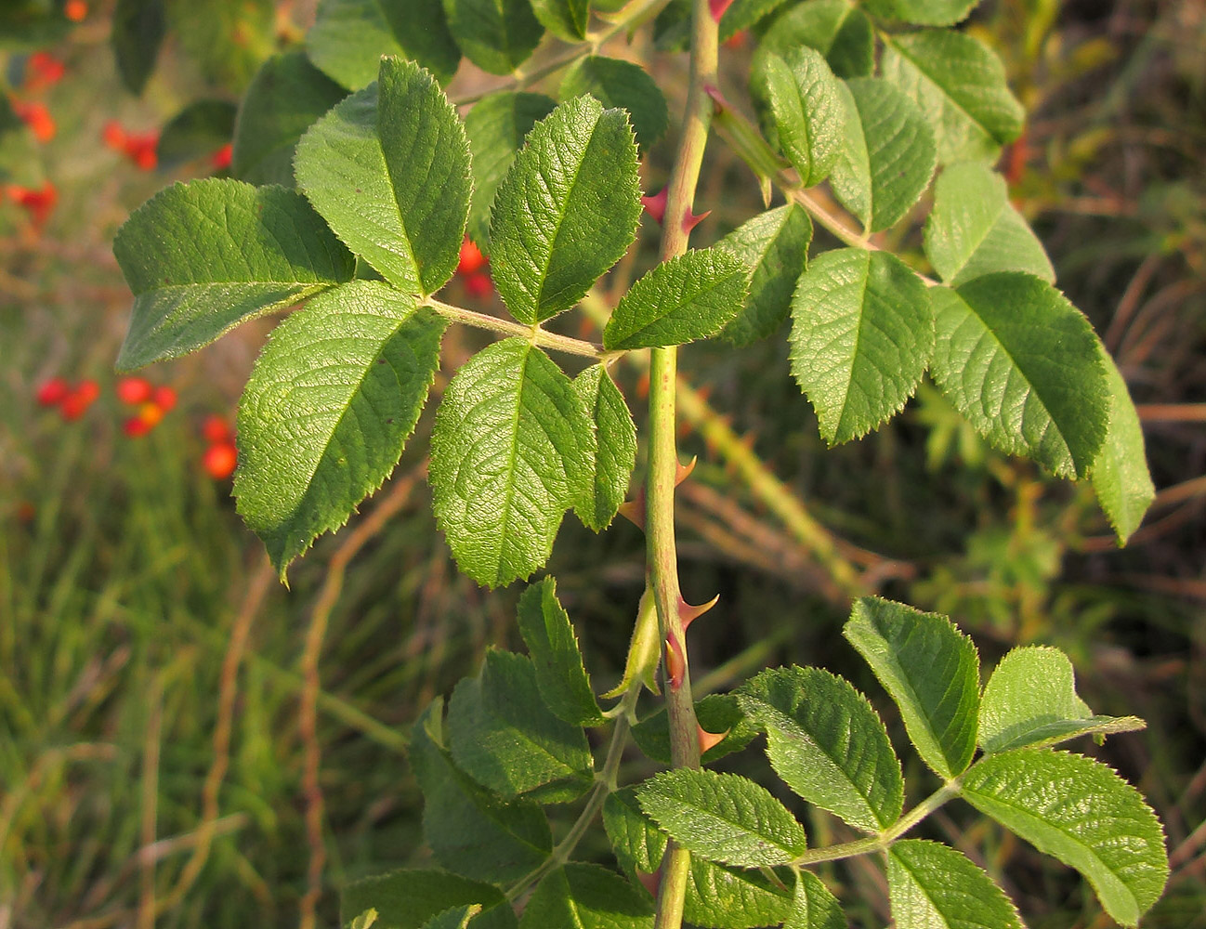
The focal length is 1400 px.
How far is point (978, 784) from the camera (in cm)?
14.4
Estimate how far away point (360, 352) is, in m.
0.145
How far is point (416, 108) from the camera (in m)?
0.149
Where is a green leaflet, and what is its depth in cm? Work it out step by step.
Location: (331, 412)
Edges: (266, 546), (393, 291)
Size in pixels = sqrt((393 - 266)**2 + (546 - 291)**2) = 285 px
Actual size ~ 2.9 cm
Depth = focal length * actual size / size in pixels = 1400 * 2.9 / 285 = 14.2 cm
